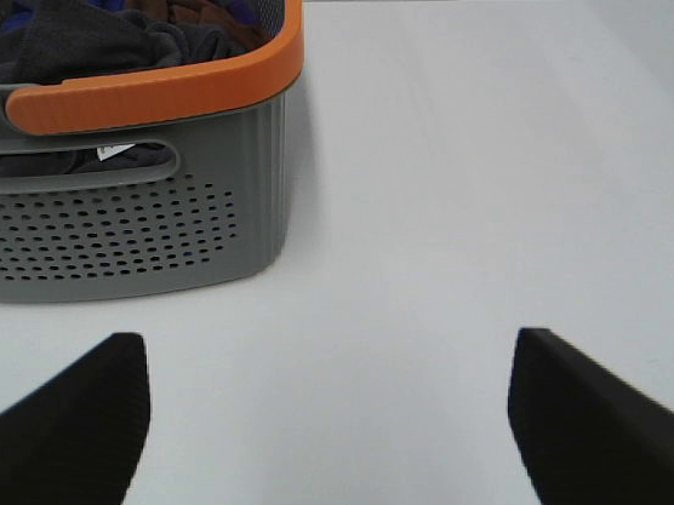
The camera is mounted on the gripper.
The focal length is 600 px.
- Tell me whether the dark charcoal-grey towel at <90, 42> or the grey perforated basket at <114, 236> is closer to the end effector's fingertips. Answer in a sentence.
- Considering the dark charcoal-grey towel at <90, 42> and the grey perforated basket at <114, 236>, the one nearest the gripper tips turns out to be the grey perforated basket.
